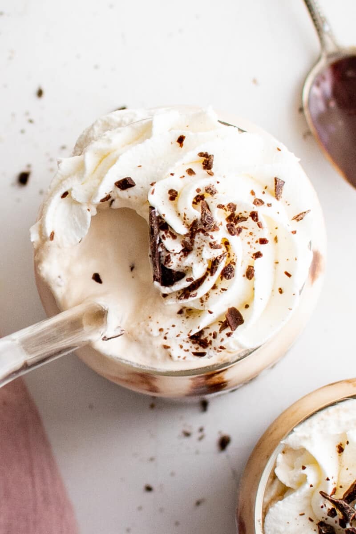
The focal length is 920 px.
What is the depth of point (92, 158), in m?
0.240
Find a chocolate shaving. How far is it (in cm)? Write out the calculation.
Pixel: (155, 257)
Opposite edges: (150, 206), (168, 286)
Size in the image = √((168 − 150)² + (286 − 206)²) = 82 px
Physical size ≈ 2.1 cm
Depth = focal length × physical size ÷ size in the image = 920 × 2.1 ÷ 82 = 23.6 cm
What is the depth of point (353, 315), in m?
0.308
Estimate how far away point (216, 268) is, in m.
0.232
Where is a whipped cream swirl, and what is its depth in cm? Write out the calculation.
Pixel: (190, 224)
Opposite edges: (62, 159), (299, 292)
Size in the image = √((299 − 62)² + (292 − 159)²) = 272 px
Physical size ≈ 7.0 cm
Depth = focal length × physical size ÷ size in the image = 920 × 7.0 ÷ 272 = 23.7 cm
